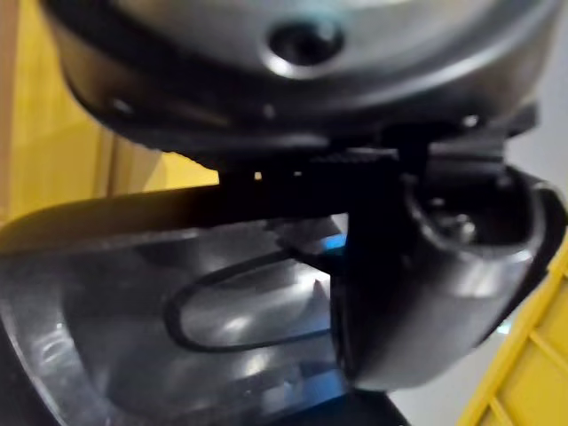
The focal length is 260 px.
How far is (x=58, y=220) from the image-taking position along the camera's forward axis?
2.98 inches

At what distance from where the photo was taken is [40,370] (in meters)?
0.083

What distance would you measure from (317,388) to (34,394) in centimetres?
10.7

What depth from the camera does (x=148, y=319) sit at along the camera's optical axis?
0.097 metres

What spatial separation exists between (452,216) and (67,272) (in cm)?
10.2

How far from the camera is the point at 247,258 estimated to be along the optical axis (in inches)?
3.59

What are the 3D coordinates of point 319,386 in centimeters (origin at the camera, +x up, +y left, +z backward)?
(-7.7, -1.1, -12.9)

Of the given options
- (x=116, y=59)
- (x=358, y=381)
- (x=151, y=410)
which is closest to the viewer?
(x=116, y=59)

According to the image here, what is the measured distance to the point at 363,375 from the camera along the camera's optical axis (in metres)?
0.072

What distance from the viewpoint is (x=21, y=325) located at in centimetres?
7.7

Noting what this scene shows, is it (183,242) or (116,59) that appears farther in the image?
(183,242)

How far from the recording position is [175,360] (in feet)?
0.363

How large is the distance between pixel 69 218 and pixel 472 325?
106 millimetres

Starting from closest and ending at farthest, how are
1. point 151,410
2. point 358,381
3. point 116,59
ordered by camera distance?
1. point 116,59
2. point 358,381
3. point 151,410

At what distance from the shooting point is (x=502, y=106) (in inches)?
1.97

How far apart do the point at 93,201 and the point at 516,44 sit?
4.22 inches

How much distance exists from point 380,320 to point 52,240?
3.47 inches

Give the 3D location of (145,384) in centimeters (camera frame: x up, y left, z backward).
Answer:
(-6.4, 6.1, -10.8)

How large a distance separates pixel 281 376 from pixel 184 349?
0.046 metres

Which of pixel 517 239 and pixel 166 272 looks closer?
pixel 517 239

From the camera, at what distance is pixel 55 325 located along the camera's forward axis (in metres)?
0.085

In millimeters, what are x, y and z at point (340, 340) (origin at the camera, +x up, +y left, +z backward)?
(-33, -13, -77)
